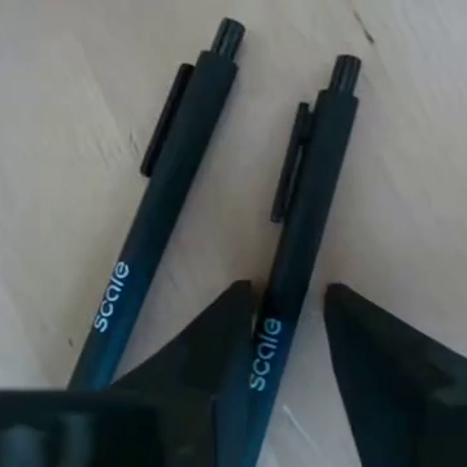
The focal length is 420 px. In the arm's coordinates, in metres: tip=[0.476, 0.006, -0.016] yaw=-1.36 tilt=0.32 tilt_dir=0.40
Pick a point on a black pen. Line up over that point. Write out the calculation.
Black pen: pixel (301, 213)
Spot straight below the gripper: (287, 305)
Offset right in the image ≈ 0.002 m
Offset up in the image ≈ 0.024 m
Image right, in the arm's axes = (cos(yaw), sin(yaw)) = (cos(-1.36), sin(-1.36)) = (0.209, -0.978)
Image up, in the arm's axes = (-sin(yaw), cos(yaw)) = (0.978, 0.209)
Move = offset right × image right + offset up × image up = 0.002 × (0.209, -0.978) + 0.024 × (0.978, 0.209) = (0.024, 0.003) m
New position = tip + move = (0.476, 0.006) + (0.024, 0.003) = (0.500, 0.009) m
Length of the move = √(0.024² + 0.003²) = 0.024 m
Lined up already (within 0.02 m)? 0.024 ≥ 0.02, so no
